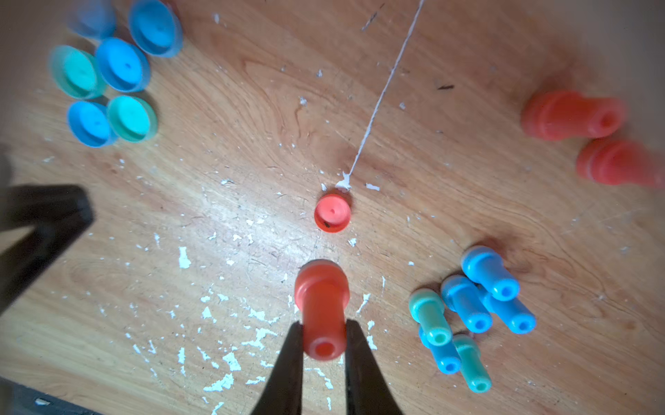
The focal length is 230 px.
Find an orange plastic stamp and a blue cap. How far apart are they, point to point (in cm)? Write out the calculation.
Orange plastic stamp: at (559, 116), depth: about 12.8 cm
Blue cap: at (156, 29), depth: about 13.5 cm
Gap in the image plane: about 23.2 cm
Depth gap = 13.5 - 12.8 = 0.7 cm
Distance = sqrt(gap in the image plane^2 + depth gap^2) = sqrt(23.2^2 + 0.7^2) = 23.2 cm
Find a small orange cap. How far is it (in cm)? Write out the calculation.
Position in the image: (333, 211)
Edge pixels: (332, 194), (332, 232)
Span in the image = 232 - 194 = 38 px
Physical span: about 2.7 cm
Depth = focal length * physical span / span in the image = 230 * 2.7 / 38 = 16.3 cm
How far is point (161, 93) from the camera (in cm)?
14.8
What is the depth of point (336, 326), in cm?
8.6
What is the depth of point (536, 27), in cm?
13.2
